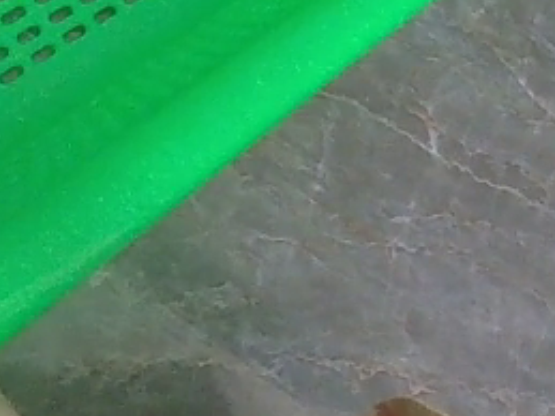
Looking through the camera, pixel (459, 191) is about 33.2 centimetres away.
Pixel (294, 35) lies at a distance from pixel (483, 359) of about 18.1 centimetres.
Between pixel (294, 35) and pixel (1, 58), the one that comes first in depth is pixel (294, 35).
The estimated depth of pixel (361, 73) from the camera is 31.9 centimetres.
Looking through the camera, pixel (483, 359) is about 32.8 centimetres away.
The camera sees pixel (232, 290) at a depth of 28.9 centimetres.
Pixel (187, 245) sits 28.4 centimetres from the camera.
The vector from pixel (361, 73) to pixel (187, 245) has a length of 9.3 centimetres.
